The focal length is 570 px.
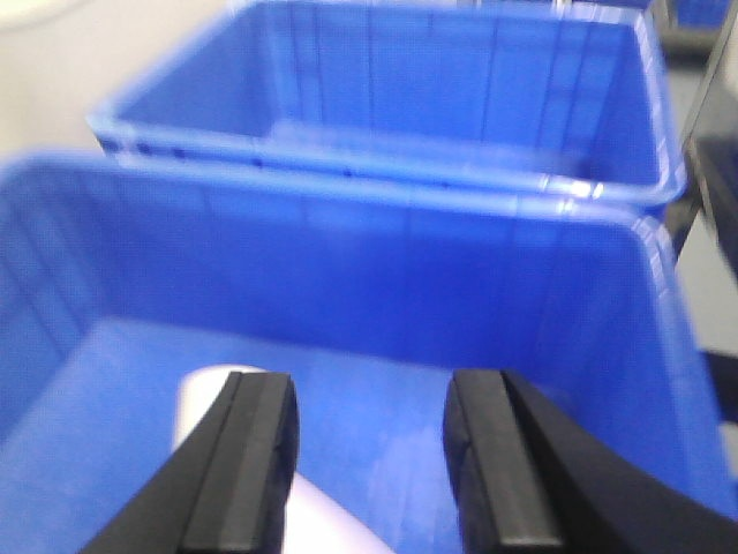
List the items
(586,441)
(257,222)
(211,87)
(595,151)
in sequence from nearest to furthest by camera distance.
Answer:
(586,441)
(257,222)
(211,87)
(595,151)

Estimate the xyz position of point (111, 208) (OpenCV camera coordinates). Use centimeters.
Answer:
(-18.5, -3.6, 41.0)

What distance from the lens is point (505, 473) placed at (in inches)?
3.37

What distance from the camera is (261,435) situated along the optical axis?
100 mm

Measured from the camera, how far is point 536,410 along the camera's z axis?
0.314 ft

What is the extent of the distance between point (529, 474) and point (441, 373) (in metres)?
0.365

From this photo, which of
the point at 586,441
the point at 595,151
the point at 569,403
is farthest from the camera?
the point at 595,151

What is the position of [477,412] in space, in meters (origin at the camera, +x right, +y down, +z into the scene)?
(0.019, 0.027, 0.100)

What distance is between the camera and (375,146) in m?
0.706

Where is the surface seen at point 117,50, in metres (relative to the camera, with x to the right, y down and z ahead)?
(-0.226, -0.187, 0.513)

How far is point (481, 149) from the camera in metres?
0.687

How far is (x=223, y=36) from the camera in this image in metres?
0.591

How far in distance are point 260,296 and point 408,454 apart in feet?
0.526

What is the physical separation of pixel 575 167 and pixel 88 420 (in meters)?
0.547

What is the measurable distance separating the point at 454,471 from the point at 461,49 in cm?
59.4

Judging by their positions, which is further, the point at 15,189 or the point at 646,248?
the point at 15,189

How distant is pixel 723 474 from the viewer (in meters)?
0.216

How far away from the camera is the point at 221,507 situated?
8.0 centimetres

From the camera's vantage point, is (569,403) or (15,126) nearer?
(569,403)

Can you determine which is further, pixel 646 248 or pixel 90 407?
pixel 90 407

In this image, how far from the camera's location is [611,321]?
345mm

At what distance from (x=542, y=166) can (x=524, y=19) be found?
0.162 metres

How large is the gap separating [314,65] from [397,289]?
15.37 inches
